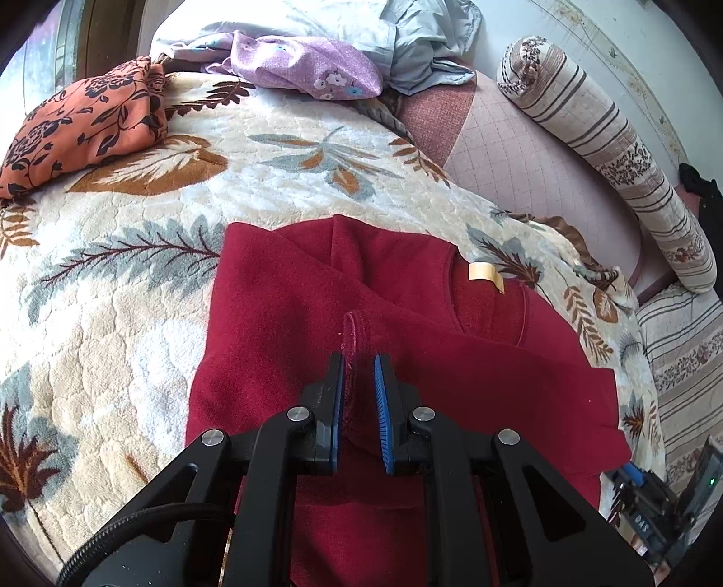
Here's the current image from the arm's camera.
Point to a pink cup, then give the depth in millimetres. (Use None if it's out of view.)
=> None
How far does the spot at pixel (365, 395) sit from the spot at pixel (252, 201)? Reply in plain English.
=> Around 170 millimetres, point to point.
I need to know: is the red sweater at (289, 316) over 60 millimetres from the camera? (yes/no)
(Use None if it's out of view.)
=> Yes
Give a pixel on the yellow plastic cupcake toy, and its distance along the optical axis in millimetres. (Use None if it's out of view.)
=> None
